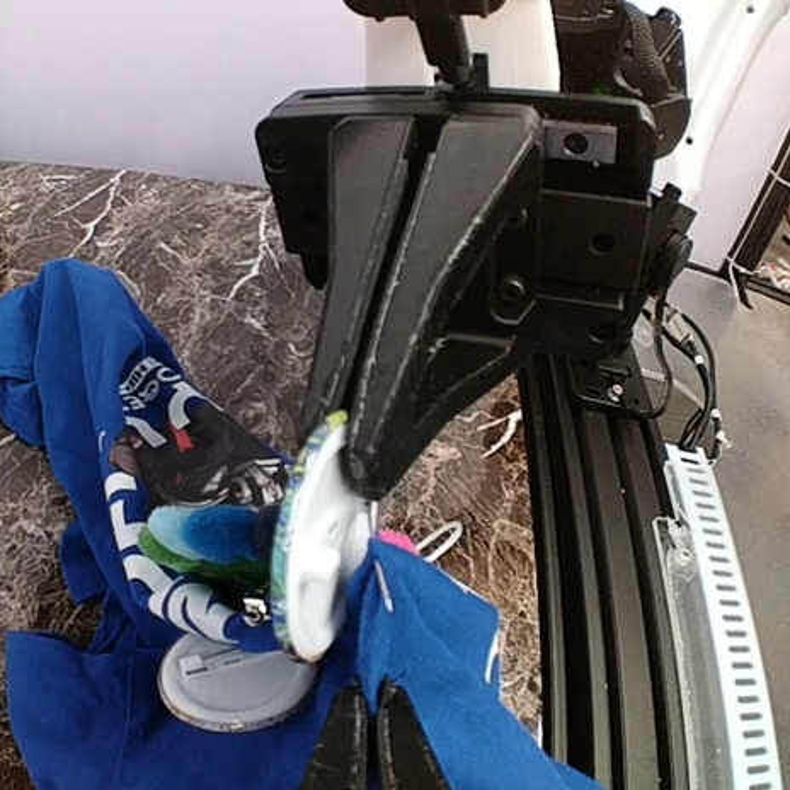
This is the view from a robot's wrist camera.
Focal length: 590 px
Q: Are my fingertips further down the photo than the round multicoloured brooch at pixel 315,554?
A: yes
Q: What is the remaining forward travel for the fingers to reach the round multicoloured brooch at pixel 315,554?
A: 0.9 centimeters
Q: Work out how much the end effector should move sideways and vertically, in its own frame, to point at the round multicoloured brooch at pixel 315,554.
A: 0.7 centimeters to the left and 3.0 centimeters up
